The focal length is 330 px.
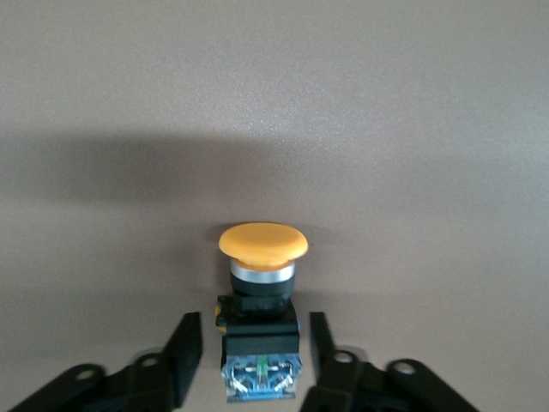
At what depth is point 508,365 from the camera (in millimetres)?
192

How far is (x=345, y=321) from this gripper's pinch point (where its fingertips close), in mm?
47

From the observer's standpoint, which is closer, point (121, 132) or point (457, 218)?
point (121, 132)

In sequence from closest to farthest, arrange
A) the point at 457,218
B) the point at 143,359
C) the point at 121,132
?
the point at 143,359 < the point at 121,132 < the point at 457,218

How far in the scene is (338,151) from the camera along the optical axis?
155 millimetres

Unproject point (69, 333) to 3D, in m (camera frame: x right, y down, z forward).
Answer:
(-0.096, 0.059, 0.153)

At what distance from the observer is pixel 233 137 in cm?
14.7

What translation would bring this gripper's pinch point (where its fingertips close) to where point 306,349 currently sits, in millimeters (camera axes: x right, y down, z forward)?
(27, 15, 10)

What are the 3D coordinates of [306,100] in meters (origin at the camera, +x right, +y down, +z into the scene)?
(0.013, -0.048, 0.149)

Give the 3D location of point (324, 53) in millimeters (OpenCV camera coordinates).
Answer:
(21, -68, 146)

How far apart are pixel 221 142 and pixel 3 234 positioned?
10.1cm

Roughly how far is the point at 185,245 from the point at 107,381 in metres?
0.06

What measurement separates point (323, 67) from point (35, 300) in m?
0.17

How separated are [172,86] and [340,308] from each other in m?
0.13

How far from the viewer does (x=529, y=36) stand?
6.21 inches

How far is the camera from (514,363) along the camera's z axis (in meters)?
0.19

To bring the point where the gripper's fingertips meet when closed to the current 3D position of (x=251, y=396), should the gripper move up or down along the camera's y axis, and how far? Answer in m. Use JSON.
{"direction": "down", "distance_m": 0.024}

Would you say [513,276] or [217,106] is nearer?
[217,106]

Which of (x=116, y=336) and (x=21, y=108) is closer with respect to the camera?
(x=21, y=108)

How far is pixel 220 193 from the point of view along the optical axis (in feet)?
0.49

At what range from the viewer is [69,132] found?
5.41 inches

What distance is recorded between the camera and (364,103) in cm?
15.3

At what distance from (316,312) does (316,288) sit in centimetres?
1.4

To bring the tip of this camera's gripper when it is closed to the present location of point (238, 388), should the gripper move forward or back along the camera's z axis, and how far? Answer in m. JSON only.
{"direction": "back", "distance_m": 0.020}

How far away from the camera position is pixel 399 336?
17.8 centimetres

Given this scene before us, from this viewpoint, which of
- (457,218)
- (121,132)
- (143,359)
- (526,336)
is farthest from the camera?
(526,336)
